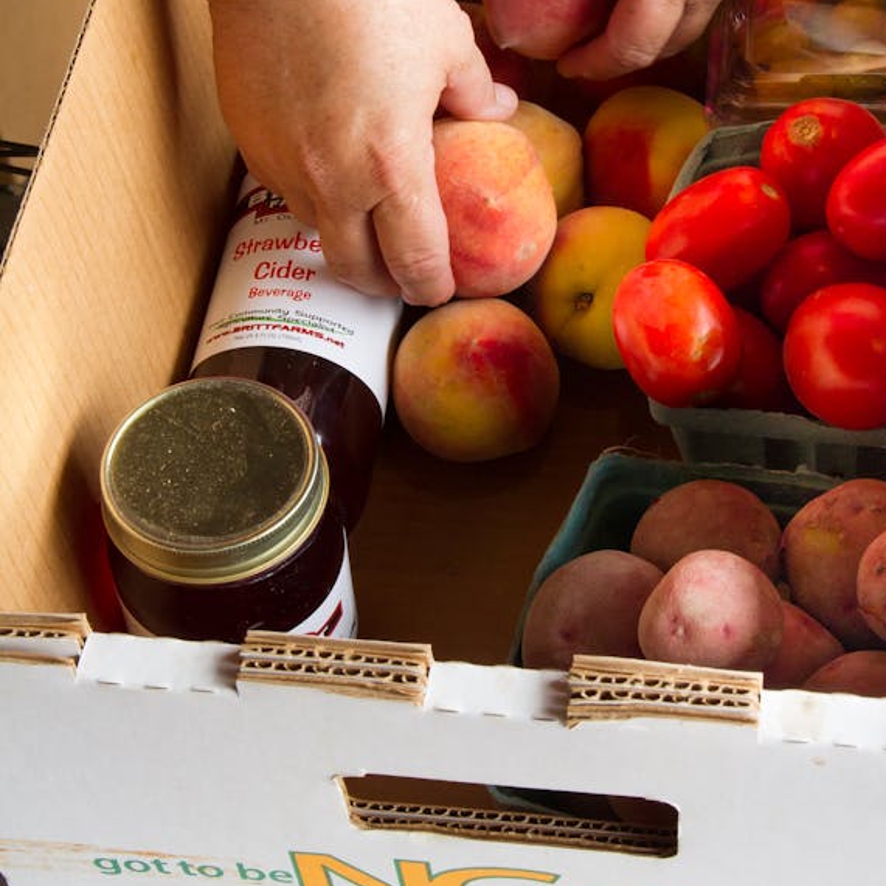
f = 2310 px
the box handle cutout at (511, 815) depth from viewpoint ... 0.707 m.
the gold jar lid width, estimated ... 0.070 m.
straight-line distance the gold jar lid at (213, 481) to the box handle cutout at (511, 815) ... 0.138 m.
